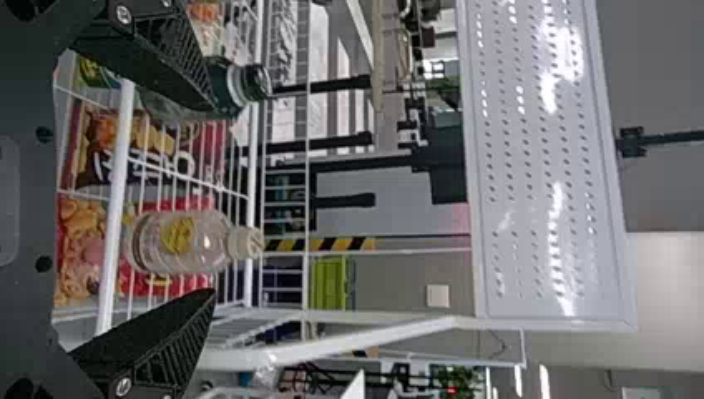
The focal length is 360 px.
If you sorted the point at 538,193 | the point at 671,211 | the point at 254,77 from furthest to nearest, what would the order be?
the point at 671,211
the point at 538,193
the point at 254,77

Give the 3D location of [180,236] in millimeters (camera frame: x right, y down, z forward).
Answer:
(-160, 35, 324)

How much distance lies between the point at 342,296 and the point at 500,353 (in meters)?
0.877

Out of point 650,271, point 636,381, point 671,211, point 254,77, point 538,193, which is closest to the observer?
point 254,77

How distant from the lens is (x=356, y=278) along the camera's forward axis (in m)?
2.080

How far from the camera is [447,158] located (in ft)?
4.696

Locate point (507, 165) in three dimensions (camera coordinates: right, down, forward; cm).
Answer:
(21.1, -4.6, 50.7)

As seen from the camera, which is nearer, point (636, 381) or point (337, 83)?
point (337, 83)

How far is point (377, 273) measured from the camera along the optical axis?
7.092 ft

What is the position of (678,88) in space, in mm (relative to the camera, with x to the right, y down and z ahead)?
(2039, -693, 2274)

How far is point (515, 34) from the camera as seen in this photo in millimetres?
531

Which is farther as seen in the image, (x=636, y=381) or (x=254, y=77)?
(x=636, y=381)

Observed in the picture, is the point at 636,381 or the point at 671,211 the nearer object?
the point at 671,211

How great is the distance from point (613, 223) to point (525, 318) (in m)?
0.167

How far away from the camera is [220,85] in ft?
1.173

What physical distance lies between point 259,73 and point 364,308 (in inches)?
76.20

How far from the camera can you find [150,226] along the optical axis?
335mm

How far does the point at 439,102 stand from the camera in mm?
9726

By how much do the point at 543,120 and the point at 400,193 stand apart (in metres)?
1.759

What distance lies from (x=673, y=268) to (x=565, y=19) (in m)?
1.936

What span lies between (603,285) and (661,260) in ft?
6.148

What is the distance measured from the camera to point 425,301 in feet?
6.730

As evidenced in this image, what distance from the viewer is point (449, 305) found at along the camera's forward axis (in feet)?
6.622
